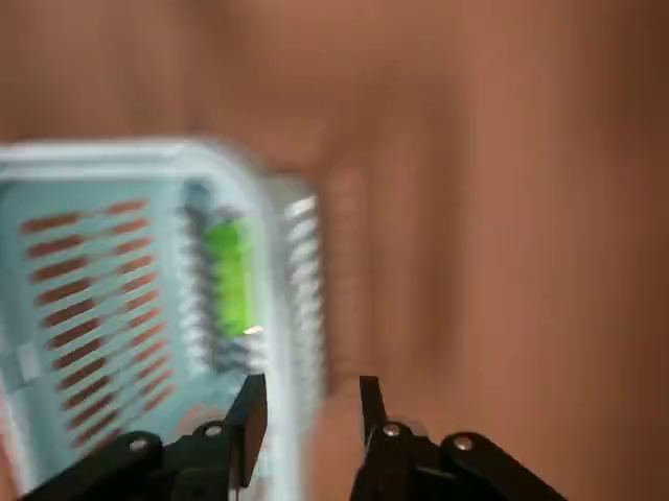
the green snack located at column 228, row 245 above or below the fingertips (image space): Above.
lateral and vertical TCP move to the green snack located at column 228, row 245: 9.6 centimeters to the left, 3.3 centimeters up.
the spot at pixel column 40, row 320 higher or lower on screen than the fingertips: Higher.
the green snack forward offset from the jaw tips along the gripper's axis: 24.0 centimeters.
